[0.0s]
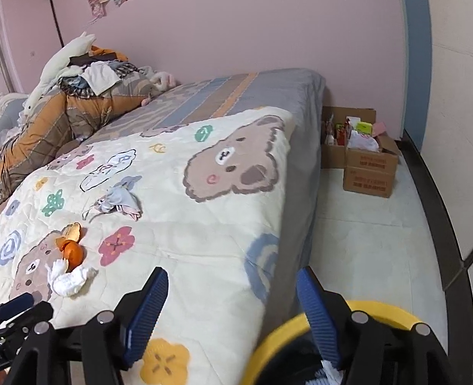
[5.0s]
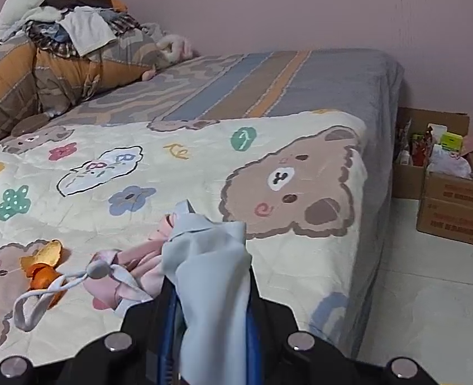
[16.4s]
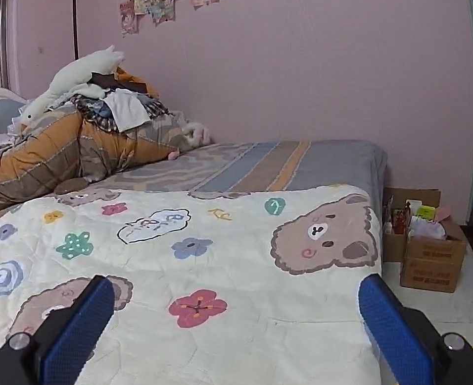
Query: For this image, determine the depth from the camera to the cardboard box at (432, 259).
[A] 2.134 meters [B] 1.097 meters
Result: [B]
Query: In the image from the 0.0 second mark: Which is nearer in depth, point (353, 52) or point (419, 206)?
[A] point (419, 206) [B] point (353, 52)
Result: [A]
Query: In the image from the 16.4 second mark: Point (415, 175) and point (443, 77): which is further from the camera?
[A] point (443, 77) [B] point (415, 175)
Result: [B]
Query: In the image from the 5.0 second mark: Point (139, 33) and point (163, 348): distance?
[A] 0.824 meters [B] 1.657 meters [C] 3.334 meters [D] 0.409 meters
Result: [B]
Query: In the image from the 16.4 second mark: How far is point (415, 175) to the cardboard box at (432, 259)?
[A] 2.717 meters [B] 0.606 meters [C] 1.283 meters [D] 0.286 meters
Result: [B]
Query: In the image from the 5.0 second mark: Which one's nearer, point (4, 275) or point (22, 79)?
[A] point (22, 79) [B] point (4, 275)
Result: [B]
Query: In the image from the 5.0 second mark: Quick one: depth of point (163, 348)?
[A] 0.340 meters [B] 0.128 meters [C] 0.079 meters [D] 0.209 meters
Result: [C]
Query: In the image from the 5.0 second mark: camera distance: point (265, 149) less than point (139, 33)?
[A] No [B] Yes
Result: [B]
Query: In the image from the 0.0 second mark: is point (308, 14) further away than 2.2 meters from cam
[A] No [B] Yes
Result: [A]
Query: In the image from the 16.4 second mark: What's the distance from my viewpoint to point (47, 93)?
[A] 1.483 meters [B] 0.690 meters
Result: [A]
